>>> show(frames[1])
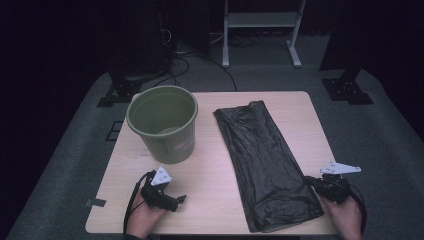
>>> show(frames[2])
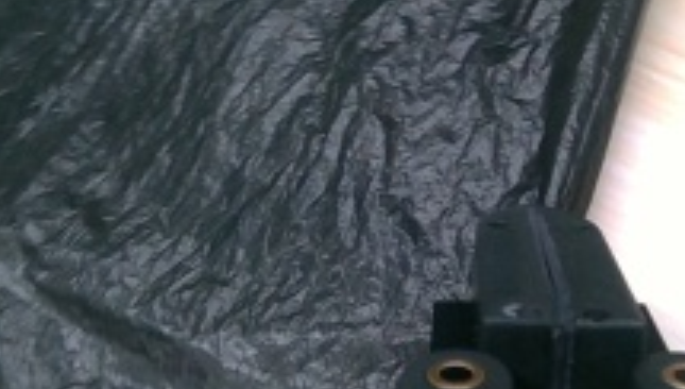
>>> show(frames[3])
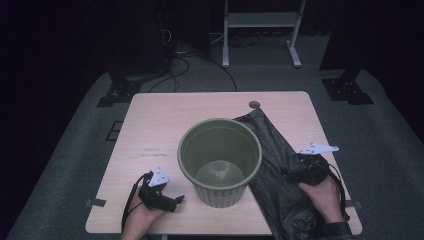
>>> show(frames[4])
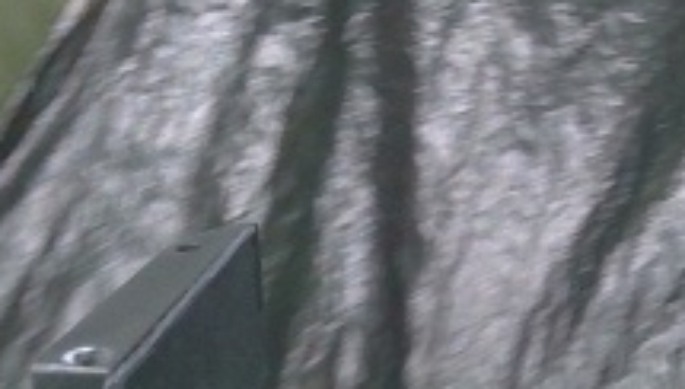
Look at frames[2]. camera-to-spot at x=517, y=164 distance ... 14 centimeters
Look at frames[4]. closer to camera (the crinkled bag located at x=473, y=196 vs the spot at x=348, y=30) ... the crinkled bag located at x=473, y=196
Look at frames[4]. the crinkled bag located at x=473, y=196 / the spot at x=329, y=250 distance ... 4 centimeters
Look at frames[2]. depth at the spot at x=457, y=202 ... 14 centimeters
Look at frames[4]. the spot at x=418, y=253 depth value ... 16 centimeters
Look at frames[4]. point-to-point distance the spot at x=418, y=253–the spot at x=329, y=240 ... 2 centimeters
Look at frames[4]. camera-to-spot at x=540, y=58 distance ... 19 centimeters
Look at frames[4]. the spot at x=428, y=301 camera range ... 16 centimeters
